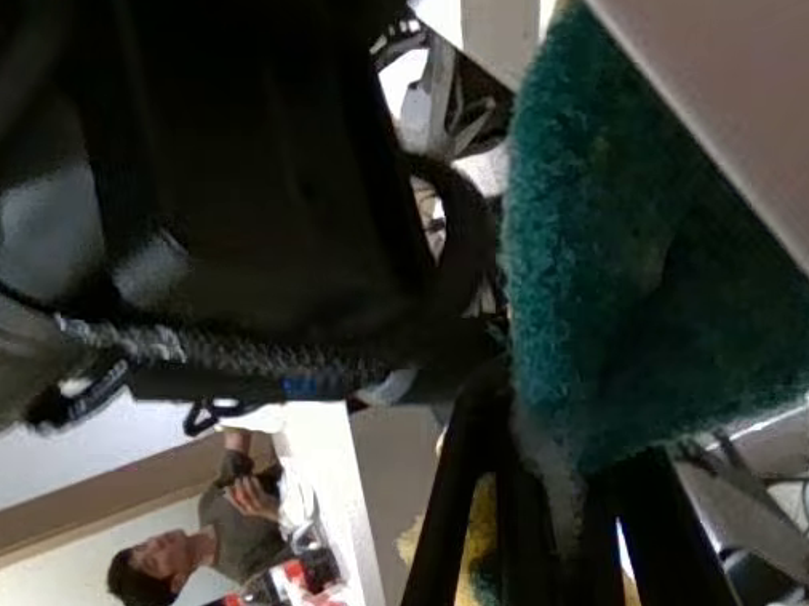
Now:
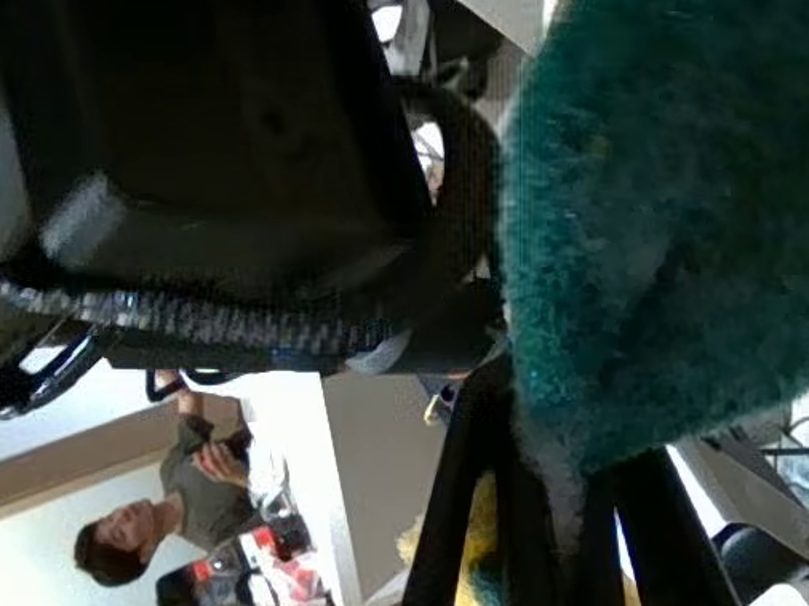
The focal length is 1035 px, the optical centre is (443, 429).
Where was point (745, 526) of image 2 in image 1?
[740, 549]
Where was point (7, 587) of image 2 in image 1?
out of view
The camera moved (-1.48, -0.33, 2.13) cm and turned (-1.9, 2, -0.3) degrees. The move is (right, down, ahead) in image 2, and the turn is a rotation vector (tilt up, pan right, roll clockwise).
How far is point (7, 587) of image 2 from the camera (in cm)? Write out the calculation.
Match in image 1: out of view, so can't triangulate
Depth ≈ 375.7 cm
